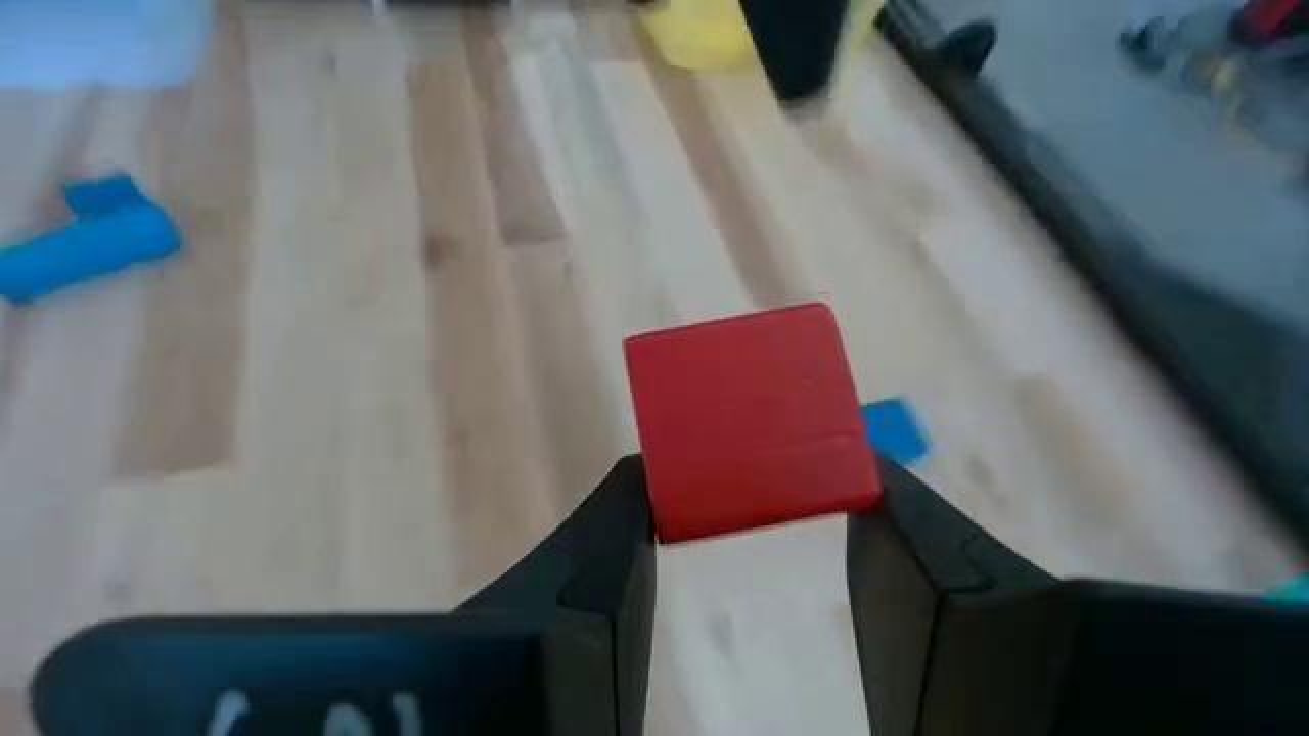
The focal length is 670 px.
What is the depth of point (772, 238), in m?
0.41
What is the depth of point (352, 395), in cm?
31.6
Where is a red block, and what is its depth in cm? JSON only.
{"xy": [757, 450], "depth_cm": 9.2}
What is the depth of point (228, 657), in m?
0.04
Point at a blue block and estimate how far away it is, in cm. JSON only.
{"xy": [903, 438], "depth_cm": 31.5}
